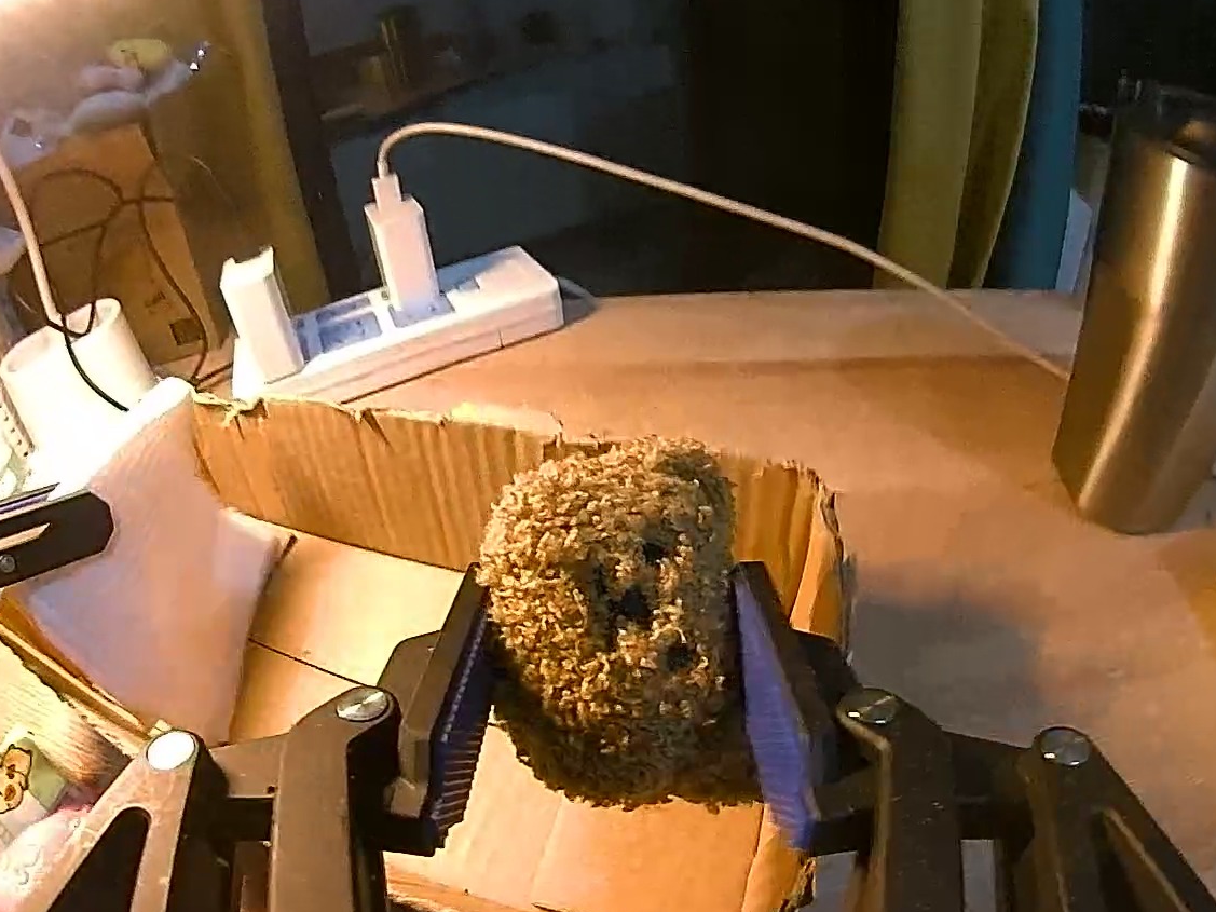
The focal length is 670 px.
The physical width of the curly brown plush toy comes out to 3.8 centimetres.
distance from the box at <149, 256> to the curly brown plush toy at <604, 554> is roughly 39.3 centimetres
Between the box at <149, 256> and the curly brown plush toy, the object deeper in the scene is the box.
